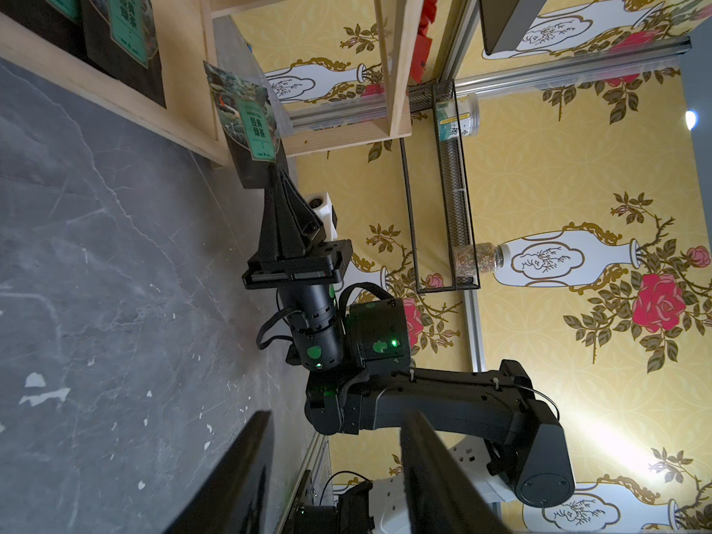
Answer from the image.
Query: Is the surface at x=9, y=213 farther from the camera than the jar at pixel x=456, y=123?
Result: no
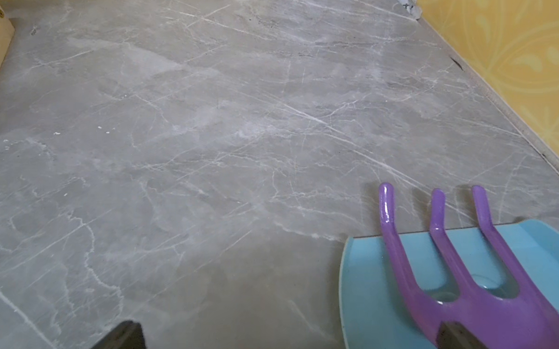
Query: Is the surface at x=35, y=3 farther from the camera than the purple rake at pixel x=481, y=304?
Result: yes
